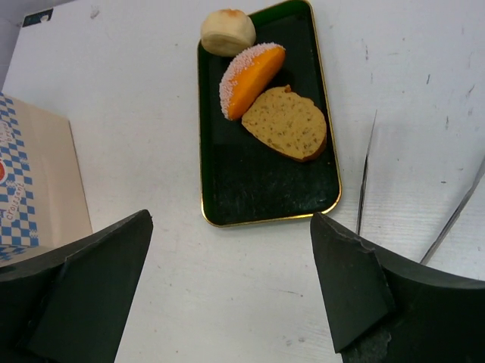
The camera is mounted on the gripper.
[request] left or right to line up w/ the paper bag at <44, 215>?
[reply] Left
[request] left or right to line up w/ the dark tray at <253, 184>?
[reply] Right
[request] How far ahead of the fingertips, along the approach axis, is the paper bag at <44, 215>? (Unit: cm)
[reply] 15.3 cm
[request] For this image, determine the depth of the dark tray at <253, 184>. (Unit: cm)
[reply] 40.0 cm
